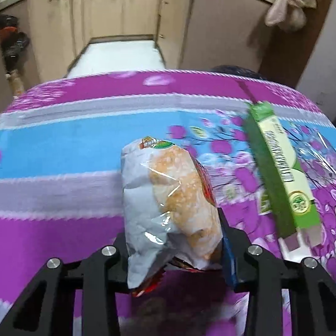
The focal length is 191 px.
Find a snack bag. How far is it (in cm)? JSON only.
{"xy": [172, 203], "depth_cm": 9.1}
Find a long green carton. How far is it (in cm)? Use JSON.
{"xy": [280, 169], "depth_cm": 16.1}
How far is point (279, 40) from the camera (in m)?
0.823
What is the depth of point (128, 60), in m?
1.525
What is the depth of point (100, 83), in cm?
24.8
